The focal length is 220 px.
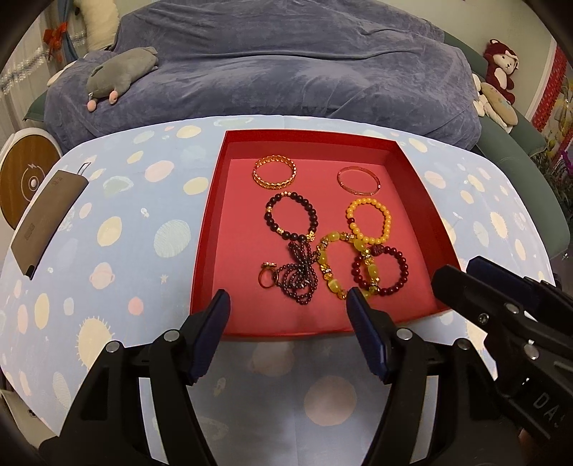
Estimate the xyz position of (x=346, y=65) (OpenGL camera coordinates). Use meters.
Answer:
(0.289, 0.816, -0.818)

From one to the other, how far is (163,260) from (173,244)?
0.02m

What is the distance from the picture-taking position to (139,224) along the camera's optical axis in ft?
0.75

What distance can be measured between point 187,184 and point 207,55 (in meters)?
1.04

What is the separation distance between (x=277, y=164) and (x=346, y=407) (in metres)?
0.29

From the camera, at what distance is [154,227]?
0.23 meters

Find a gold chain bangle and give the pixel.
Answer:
[275,172]

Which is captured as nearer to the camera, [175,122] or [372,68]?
[175,122]

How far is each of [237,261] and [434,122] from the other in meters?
1.03

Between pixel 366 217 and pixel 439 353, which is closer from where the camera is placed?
pixel 439 353

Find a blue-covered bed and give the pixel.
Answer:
(269, 65)

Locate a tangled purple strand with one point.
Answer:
(301,278)

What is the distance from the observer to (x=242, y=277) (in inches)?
7.95

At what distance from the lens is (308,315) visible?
187 millimetres

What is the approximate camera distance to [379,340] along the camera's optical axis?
72 millimetres

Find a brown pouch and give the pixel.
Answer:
[47,222]

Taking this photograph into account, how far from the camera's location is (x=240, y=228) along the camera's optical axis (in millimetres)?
231

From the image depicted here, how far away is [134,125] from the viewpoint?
65.2 centimetres

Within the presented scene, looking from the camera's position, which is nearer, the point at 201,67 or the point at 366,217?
the point at 366,217

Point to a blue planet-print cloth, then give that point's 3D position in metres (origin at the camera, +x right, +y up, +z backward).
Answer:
(125, 229), at (-0.201, 0.004, -0.221)

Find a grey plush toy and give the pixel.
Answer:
(118, 75)

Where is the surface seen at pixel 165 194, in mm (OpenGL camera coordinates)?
(-159, 51, -255)

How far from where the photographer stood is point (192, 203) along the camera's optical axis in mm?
250
